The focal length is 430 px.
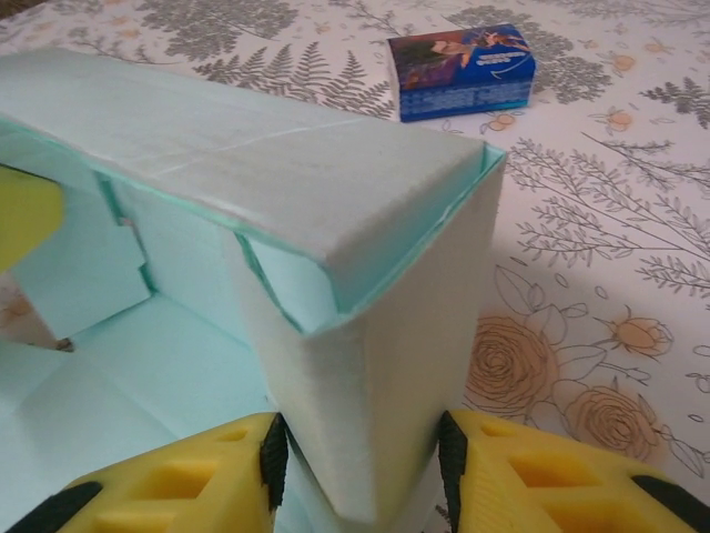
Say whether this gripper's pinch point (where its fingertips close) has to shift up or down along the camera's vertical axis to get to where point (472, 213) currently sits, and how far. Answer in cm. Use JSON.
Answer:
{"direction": "up", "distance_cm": 4.4}

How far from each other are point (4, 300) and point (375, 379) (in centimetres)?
21.7

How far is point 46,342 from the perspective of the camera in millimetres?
185

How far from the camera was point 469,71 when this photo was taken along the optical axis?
226 mm

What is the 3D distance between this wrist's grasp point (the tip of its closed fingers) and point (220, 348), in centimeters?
9.8

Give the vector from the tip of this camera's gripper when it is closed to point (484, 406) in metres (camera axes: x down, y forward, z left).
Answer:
(0.013, 0.056, -0.042)

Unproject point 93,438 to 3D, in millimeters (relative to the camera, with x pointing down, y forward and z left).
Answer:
(62, 156, 96)

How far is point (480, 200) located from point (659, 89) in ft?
0.81

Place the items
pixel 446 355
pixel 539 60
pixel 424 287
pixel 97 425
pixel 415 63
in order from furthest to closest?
pixel 539 60, pixel 415 63, pixel 97 425, pixel 446 355, pixel 424 287

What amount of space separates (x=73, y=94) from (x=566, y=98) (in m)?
0.25

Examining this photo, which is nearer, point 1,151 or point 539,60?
point 1,151

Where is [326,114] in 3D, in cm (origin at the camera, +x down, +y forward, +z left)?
(-2.9, 8.4, 0.6)

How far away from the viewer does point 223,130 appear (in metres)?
0.08

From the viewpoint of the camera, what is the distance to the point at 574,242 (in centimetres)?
19.1

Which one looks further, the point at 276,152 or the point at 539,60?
the point at 539,60

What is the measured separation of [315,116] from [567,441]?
7.4cm

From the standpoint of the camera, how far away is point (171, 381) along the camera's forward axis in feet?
0.55

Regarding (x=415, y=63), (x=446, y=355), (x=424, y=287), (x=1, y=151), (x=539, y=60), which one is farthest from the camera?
(x=539, y=60)

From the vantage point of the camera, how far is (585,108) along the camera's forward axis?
24.3 cm

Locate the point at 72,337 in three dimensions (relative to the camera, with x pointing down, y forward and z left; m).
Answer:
(0.030, 0.181, 0.121)

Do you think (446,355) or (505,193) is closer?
(446,355)

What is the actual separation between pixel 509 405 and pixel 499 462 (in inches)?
3.67

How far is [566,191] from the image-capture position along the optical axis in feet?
0.68

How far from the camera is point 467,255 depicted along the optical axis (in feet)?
0.26

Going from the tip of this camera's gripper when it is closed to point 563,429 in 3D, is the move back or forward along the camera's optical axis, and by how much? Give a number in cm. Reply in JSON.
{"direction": "forward", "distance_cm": 5.4}

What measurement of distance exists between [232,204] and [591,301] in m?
0.16

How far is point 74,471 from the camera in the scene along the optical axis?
150 millimetres
